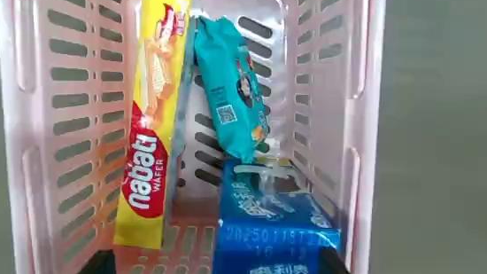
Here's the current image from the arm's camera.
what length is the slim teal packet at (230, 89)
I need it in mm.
123 mm
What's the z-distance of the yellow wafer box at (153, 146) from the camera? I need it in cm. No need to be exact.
24 cm
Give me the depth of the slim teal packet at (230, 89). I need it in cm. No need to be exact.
28 cm
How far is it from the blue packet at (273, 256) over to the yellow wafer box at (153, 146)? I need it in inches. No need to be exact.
5 in
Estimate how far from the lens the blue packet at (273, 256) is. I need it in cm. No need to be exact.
16 cm
